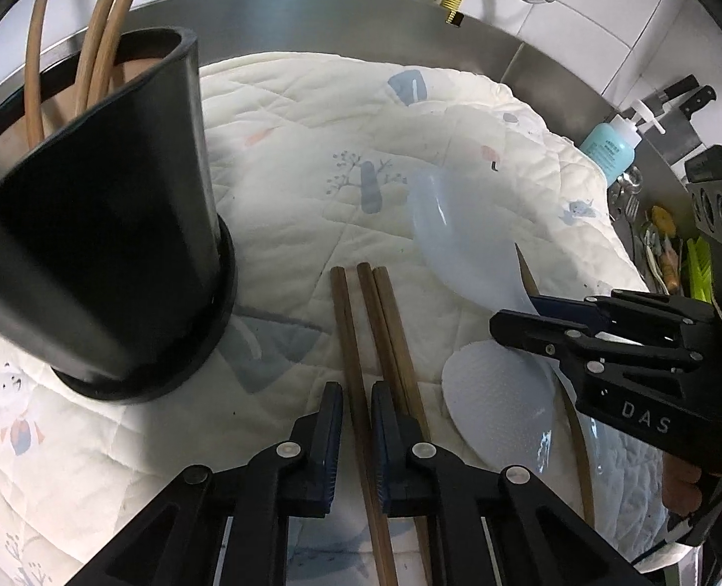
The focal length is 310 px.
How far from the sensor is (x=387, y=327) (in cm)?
13.9

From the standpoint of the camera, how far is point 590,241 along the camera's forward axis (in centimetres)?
23.1

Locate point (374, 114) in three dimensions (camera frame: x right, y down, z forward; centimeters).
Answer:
(1.2, -15.0, 22.7)

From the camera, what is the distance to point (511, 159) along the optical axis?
0.25 meters

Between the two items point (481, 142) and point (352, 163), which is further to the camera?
point (481, 142)

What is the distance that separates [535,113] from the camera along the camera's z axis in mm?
312

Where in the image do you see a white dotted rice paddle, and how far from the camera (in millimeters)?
[501, 403], 137 millimeters

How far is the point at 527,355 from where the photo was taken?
0.506 ft

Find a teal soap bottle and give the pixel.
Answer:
(612,145)

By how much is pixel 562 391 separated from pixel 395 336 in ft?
0.36

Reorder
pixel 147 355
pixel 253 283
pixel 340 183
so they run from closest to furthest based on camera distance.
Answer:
pixel 147 355 < pixel 253 283 < pixel 340 183

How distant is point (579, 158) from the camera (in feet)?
0.89

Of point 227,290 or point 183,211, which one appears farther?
point 227,290

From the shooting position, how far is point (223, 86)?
0.16 meters

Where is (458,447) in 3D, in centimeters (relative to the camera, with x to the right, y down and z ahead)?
(4.5, 7.0, 12.3)

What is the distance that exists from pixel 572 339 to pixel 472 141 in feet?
0.70

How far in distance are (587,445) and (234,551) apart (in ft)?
0.62

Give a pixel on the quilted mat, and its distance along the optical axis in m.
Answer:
[307,129], 0.201 m

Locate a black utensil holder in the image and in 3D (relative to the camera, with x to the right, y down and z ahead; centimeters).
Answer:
[103, 262], at (-5.6, -0.8, 4.9)

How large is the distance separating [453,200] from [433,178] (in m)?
0.02

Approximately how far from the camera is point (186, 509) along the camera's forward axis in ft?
0.16
